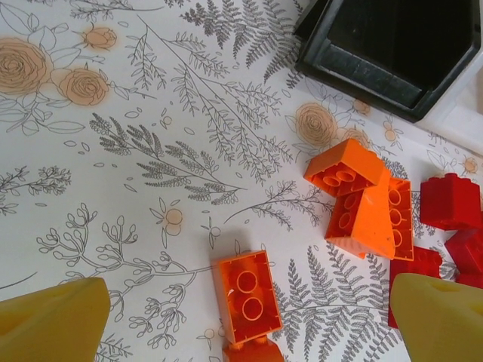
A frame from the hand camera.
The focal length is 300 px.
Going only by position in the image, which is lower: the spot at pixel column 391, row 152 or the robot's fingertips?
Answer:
the robot's fingertips
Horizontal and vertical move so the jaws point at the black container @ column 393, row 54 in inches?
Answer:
5.8 inches right, 2.3 inches up
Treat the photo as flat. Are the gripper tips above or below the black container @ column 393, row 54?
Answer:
below
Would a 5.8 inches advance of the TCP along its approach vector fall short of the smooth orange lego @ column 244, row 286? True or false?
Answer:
false
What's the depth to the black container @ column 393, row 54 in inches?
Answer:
11.5 inches
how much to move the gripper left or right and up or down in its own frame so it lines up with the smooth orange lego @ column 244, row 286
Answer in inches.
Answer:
0.1 inches left, 2.5 inches down
